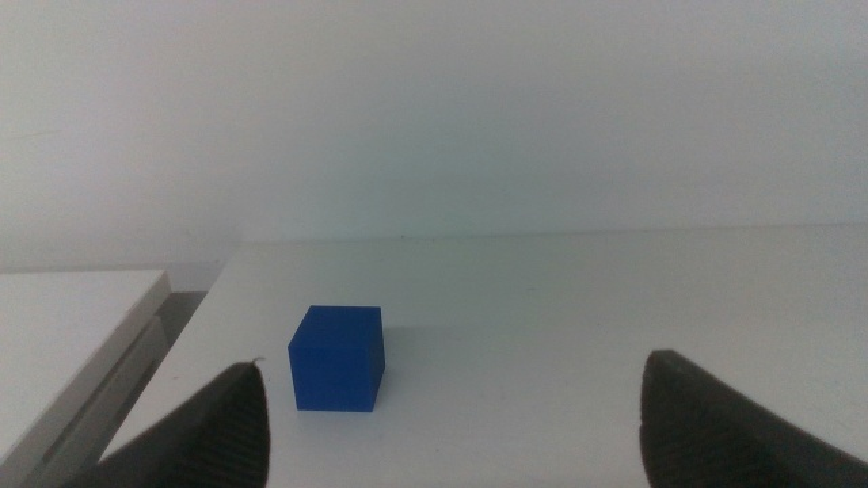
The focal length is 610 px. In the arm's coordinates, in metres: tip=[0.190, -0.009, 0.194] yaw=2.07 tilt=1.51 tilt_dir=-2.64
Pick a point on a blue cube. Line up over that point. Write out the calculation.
Blue cube: pixel (337, 355)
Spot straight below the gripper: below the image
Error right in the image ≈ -0.067 m
Error up in the image ≈ 0.223 m
Image right, in the arm's axes = (cos(yaw), sin(yaw)) = (cos(2.07), sin(2.07)) = (-0.479, 0.878)
Image up, in the arm's axes = (-sin(yaw), cos(yaw)) = (-0.878, -0.479)
Move = error right × image right + error up × image up = -0.067 × (-0.479, 0.878) + 0.223 × (-0.878, -0.479) = (-0.164, -0.166) m
Target = tip + move = (0.190, -0.009) + (-0.164, -0.166) = (0.026, -0.175) m
Distance to move = √((-0.164)² + (-0.166)²) = 0.233 m
Lined up to begin with (within 0.02 m)? 0.233 ≥ 0.02, so no
